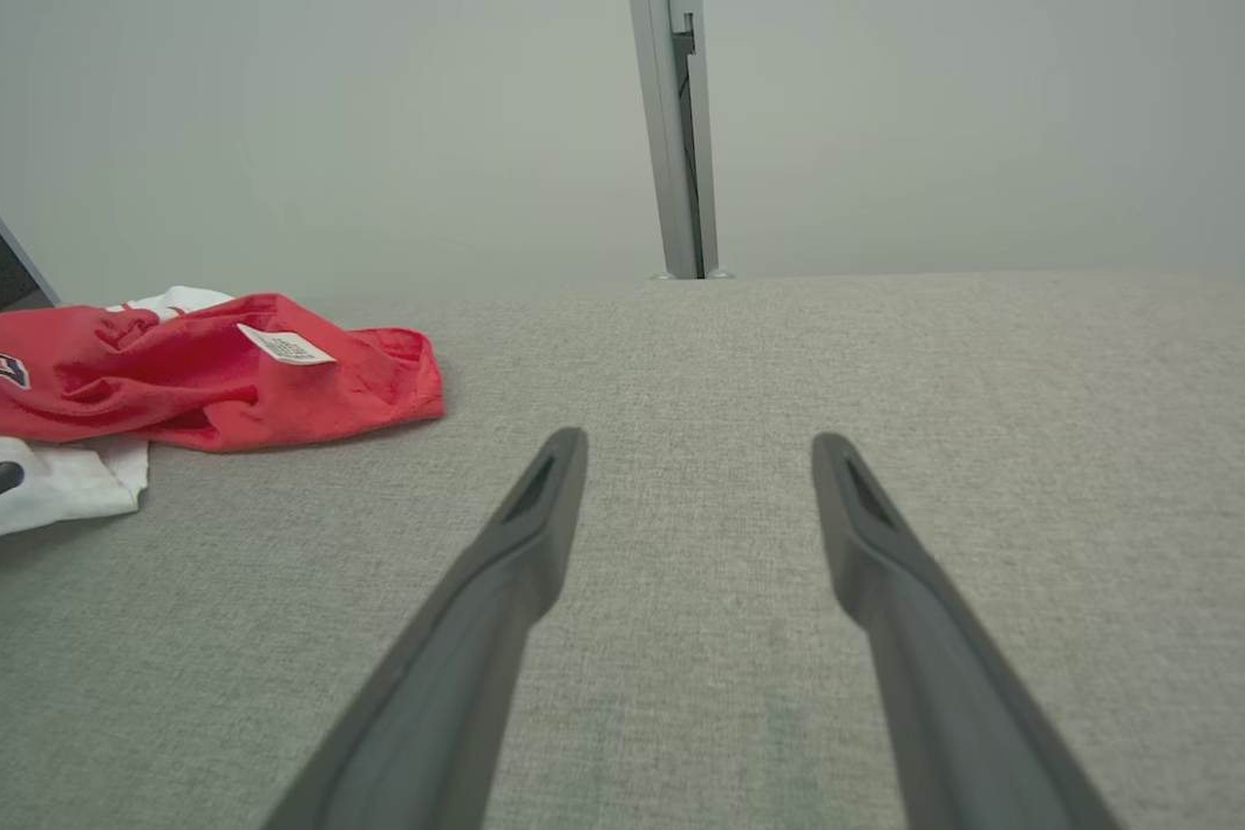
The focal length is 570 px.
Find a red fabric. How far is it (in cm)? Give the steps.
Pixel: (175, 382)
Opposite edges: (194, 312), (203, 450)
Size in pixels = sqrt((203 - 194)^2 + (450 - 312)^2) = 138 px
True size ≈ 6.4 cm
Distance = focal length * true size / size in pixels = 570 * 6.4 / 138 = 26.4 cm
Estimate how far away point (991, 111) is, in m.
0.539
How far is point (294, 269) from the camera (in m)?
0.745
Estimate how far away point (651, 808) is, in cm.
13.5
